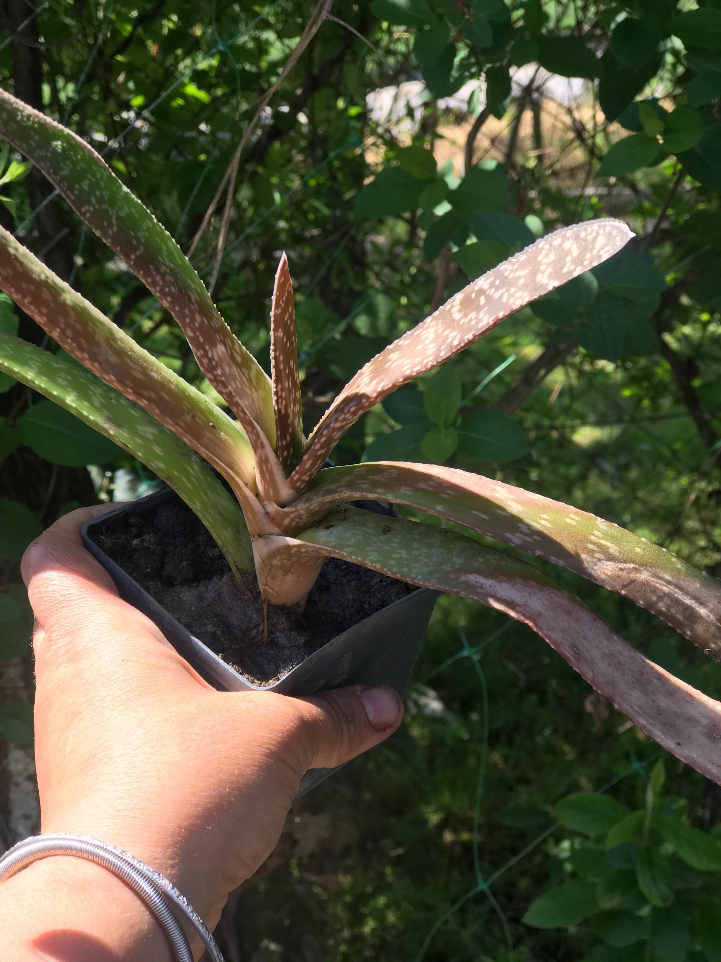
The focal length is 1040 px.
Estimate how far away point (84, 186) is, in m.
0.275
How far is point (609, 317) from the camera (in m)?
0.400
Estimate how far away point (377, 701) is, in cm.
34.0
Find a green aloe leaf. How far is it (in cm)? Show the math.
Pixel: (460, 324)
Endpoints: (290, 477), (616, 220)
Span in pixels = sqrt((616 - 290)^2 + (477 - 220)^2) = 415 px
Real span: about 10.7 cm
Depth = focal length * real span / span in pixels = 1040 * 10.7 / 415 = 26.8 cm
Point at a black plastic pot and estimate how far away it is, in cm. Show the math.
Pixel: (321, 668)
Endpoints: (87, 549), (410, 671)
Span in pixels = sqrt((410 - 87)^2 + (671 - 549)^2) = 345 px
Real span: about 10.8 cm
Depth = focal length * real span / span in pixels = 1040 * 10.8 / 345 = 32.6 cm
